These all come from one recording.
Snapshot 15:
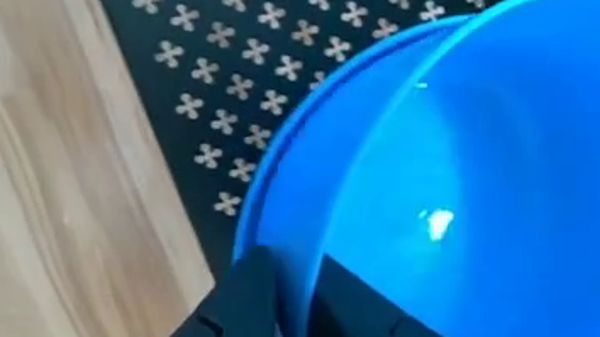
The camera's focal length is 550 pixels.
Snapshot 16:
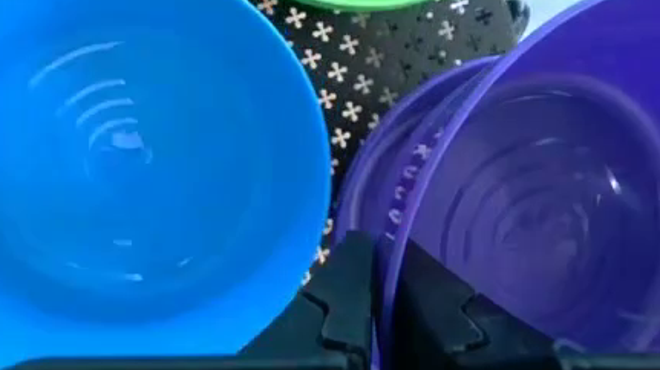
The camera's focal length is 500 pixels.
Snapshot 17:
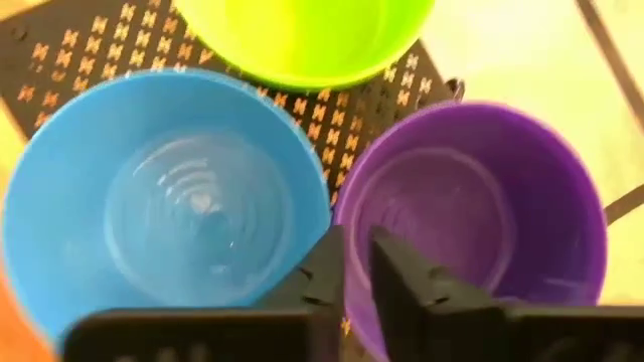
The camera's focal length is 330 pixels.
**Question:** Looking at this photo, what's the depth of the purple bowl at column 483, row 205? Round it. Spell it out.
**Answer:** nineteen centimetres

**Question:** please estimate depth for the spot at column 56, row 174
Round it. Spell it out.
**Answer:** thirteen centimetres

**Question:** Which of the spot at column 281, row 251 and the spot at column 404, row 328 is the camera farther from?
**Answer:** the spot at column 281, row 251

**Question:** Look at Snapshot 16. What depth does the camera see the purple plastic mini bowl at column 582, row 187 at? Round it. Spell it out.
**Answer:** fourteen centimetres

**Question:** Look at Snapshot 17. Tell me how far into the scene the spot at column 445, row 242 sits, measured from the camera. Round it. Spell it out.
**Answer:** nineteen centimetres

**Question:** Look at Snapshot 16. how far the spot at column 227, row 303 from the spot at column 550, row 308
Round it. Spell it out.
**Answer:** ten centimetres

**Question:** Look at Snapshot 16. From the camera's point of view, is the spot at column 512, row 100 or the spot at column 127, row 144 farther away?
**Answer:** the spot at column 127, row 144

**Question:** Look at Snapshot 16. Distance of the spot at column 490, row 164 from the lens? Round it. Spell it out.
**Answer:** thirteen centimetres

